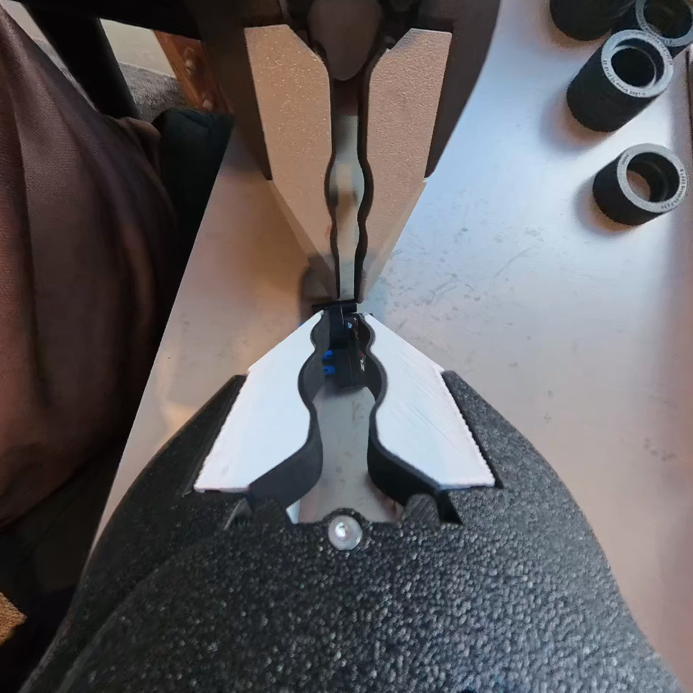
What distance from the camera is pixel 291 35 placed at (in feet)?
0.293

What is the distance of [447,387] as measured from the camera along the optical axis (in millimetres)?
90

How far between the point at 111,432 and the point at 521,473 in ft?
0.869

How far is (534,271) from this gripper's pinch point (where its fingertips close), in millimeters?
114

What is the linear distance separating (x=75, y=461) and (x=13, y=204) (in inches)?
6.50

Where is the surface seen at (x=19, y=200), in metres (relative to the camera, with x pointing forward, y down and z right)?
(0.132, -0.066, -0.148)

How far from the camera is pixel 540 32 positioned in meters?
0.185

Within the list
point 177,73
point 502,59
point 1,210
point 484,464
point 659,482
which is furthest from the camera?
point 177,73

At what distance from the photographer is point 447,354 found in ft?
0.528

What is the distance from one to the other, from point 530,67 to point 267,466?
269 mm

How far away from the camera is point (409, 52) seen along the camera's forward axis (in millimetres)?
93

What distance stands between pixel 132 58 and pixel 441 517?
142.7 cm

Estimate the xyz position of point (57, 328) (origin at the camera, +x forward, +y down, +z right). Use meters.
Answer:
(0.154, -0.010, -0.153)

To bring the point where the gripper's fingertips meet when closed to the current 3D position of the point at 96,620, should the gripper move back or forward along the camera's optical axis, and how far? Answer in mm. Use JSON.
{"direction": "back", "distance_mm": 108}

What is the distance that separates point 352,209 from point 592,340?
0.512 ft

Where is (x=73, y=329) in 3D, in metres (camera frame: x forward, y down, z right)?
(0.160, -0.009, -0.151)

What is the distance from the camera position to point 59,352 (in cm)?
15.6

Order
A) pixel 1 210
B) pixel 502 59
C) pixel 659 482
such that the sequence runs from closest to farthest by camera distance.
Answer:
1. pixel 1 210
2. pixel 659 482
3. pixel 502 59

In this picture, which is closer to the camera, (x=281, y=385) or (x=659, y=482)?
(x=281, y=385)

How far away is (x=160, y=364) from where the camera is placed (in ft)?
0.500

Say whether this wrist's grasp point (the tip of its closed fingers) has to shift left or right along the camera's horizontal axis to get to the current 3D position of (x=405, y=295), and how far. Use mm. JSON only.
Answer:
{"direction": "right", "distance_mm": 33}

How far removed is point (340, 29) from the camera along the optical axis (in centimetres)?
10.4

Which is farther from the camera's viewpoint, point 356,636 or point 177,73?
point 177,73

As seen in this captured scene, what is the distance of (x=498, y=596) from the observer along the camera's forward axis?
0.145ft

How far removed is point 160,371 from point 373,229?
0.129 m

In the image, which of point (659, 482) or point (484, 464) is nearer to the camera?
point (484, 464)

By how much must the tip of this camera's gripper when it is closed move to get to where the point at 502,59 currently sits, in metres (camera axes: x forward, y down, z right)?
(0.029, -0.166, 0.098)
